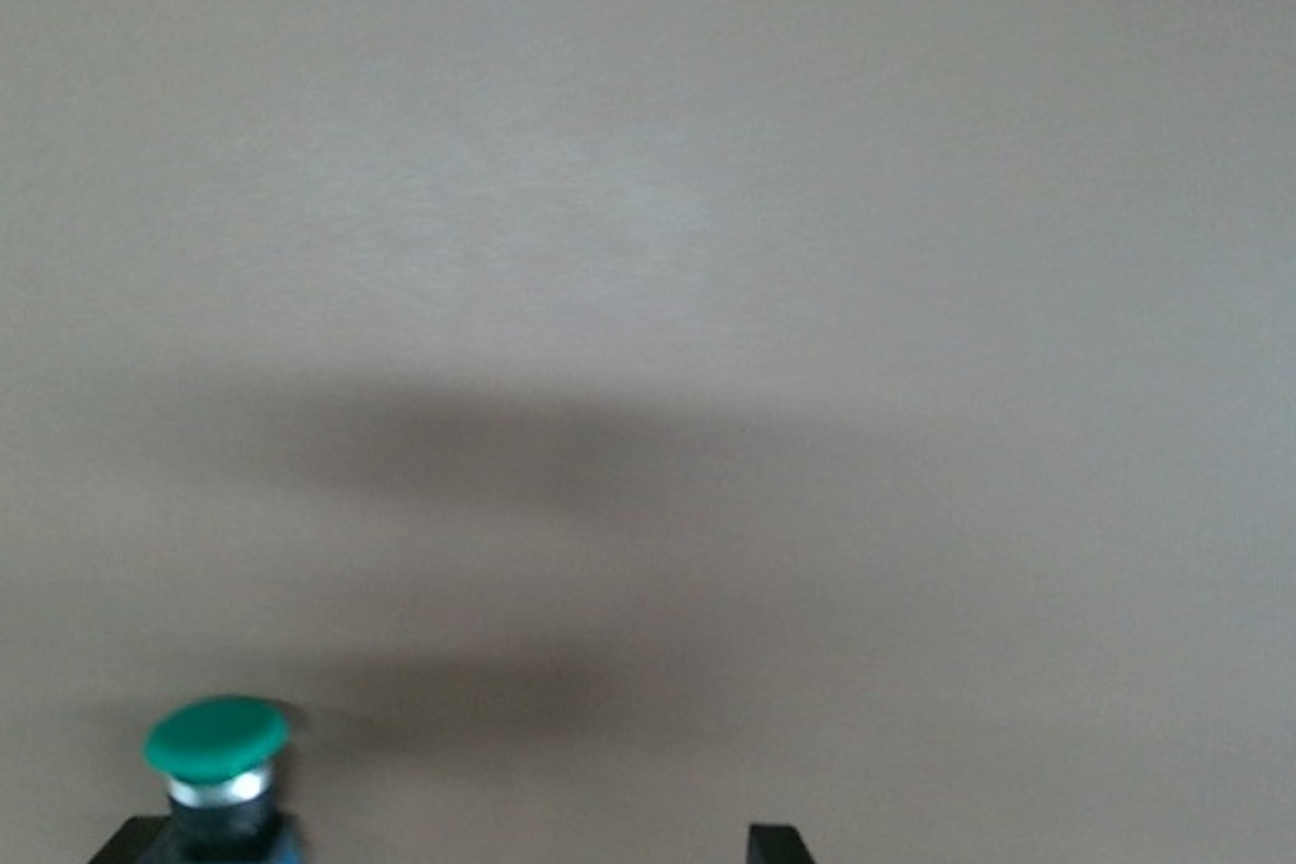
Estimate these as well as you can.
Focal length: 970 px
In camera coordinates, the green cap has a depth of 27.0 centimetres.
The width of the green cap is 3.6 centimetres.
